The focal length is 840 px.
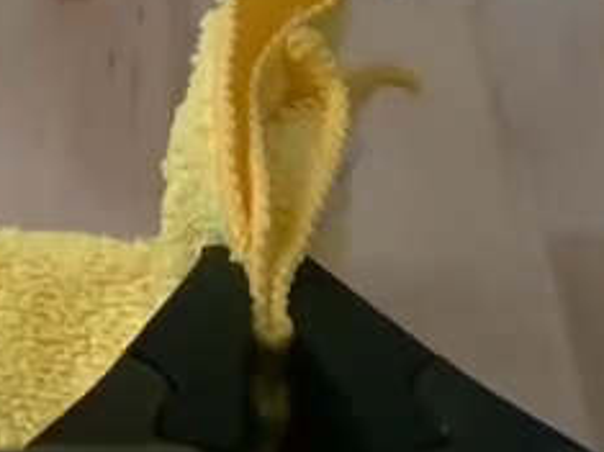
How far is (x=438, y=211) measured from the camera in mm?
222

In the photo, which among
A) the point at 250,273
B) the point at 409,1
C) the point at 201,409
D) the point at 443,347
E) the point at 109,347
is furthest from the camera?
the point at 409,1

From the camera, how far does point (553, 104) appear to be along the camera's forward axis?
9.40 inches

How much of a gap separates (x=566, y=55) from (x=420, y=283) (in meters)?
0.084

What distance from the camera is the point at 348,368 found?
74 mm

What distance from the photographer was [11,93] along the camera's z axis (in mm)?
209

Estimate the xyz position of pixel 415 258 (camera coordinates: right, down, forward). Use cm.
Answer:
(2.8, 0.8, 21.7)

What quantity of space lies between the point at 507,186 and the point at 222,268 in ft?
0.481

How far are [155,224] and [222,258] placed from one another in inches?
4.35

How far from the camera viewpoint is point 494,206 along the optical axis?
225 millimetres

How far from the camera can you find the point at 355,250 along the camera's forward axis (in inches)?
8.44

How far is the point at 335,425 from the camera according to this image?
72mm

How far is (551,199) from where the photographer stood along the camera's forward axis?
0.229 meters

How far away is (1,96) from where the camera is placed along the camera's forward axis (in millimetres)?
208

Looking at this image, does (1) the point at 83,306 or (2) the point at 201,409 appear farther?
(1) the point at 83,306

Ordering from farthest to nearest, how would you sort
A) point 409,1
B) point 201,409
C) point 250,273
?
1. point 409,1
2. point 250,273
3. point 201,409

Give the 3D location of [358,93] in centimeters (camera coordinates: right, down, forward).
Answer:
(1.5, -3.6, 22.8)

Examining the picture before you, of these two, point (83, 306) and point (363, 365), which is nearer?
point (363, 365)

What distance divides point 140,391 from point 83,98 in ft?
0.524

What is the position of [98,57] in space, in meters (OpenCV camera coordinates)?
(-0.055, -0.045, 0.217)

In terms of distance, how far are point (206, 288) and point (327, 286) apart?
13mm
